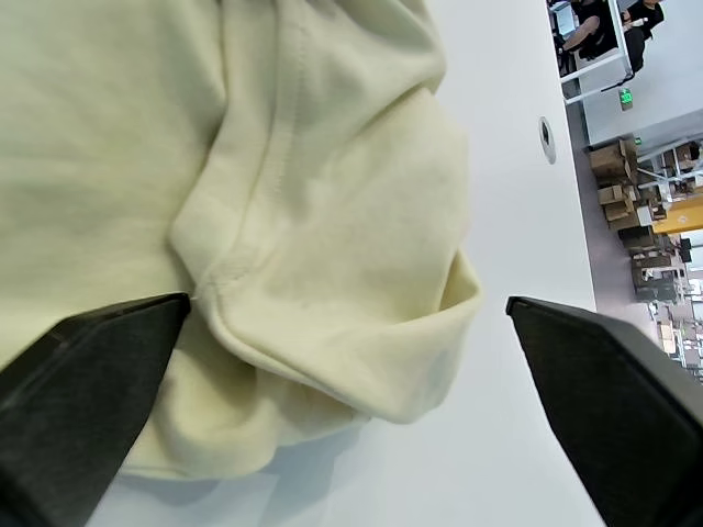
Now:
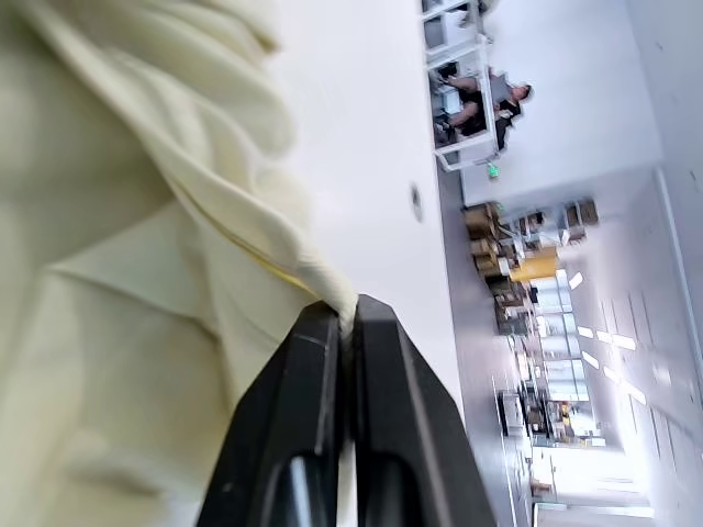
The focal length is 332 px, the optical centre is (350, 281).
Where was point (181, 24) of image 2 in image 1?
out of view
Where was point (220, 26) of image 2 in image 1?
out of view
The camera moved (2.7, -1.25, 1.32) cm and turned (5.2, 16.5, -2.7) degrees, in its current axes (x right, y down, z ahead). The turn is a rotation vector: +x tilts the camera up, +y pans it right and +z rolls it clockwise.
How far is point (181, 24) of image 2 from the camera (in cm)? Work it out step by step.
Match in image 1: out of view, so can't triangulate
Depth: about 11.9 cm
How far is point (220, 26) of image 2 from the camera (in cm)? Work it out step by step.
Match in image 1: out of view, so can't triangulate
Depth: about 12.9 cm
